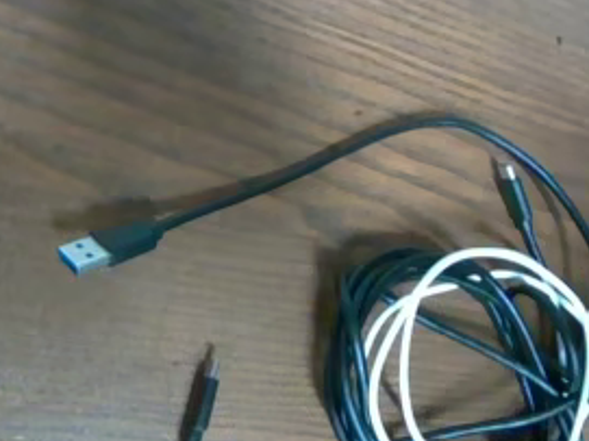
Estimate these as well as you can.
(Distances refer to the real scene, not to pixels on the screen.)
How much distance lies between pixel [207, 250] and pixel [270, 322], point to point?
about 3.6 cm

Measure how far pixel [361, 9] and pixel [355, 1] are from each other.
about 0.5 cm

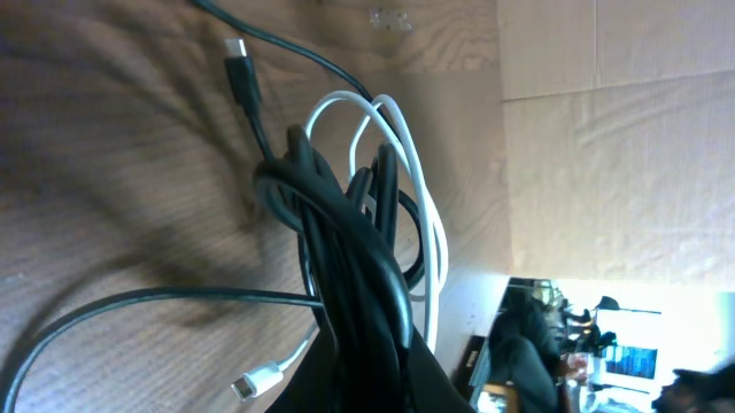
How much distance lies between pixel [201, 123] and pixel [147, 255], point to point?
about 6.1 cm

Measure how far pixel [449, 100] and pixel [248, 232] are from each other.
about 35.7 cm

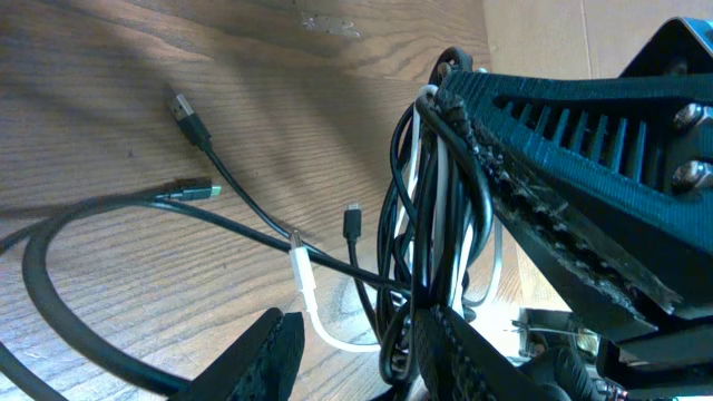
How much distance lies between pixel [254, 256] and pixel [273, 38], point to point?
about 17.1 cm

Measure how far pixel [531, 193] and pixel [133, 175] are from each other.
about 20.1 cm

